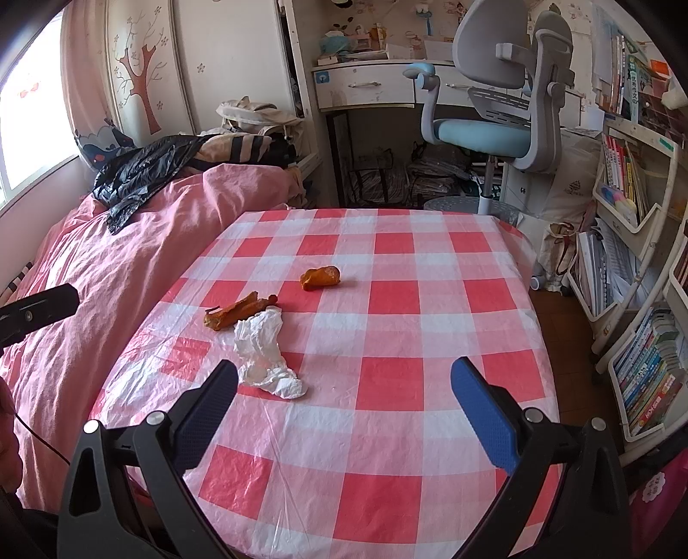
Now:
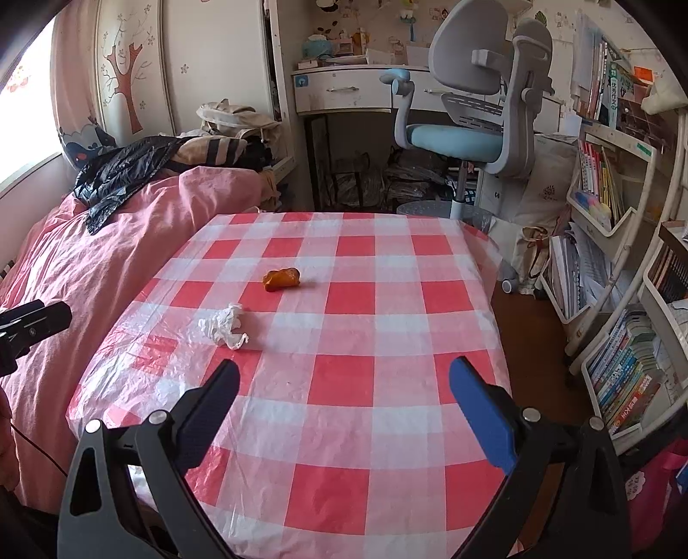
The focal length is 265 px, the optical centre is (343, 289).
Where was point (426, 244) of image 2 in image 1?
[464, 241]
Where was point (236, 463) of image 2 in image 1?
[280, 474]
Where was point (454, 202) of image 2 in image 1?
[482, 198]
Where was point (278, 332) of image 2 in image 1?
[320, 333]
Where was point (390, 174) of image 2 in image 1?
[414, 170]
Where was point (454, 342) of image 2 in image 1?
[500, 342]
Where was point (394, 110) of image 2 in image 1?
[418, 105]
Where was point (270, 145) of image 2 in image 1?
[294, 142]
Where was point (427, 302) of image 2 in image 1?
[471, 300]
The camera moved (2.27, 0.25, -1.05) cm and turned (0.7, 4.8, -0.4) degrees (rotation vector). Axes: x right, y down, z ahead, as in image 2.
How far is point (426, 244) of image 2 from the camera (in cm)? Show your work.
Same point in image 1: (464, 241)
Lens distortion: too large to triangulate
Depth ≈ 37.2 cm
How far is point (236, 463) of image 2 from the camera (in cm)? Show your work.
Same point in image 1: (280, 474)
Lens distortion: too large to triangulate
Depth ≈ 16.4 cm
